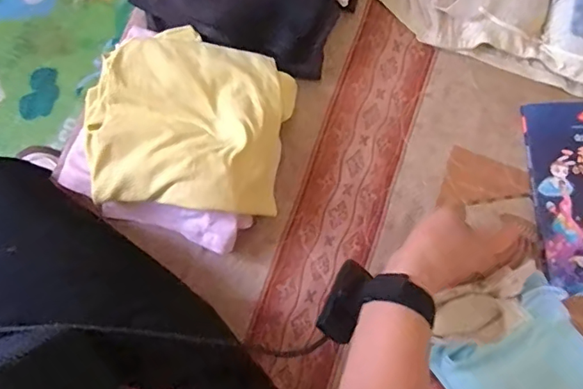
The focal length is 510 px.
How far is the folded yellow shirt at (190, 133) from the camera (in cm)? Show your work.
Endpoints: (83, 115), (292, 115)
Physical span ≈ 22.1 cm
Span in pixels = 292 - 83 = 209 px
Distance = focal length × physical span / span in pixels = 510 × 22.1 / 209 = 53.9 cm
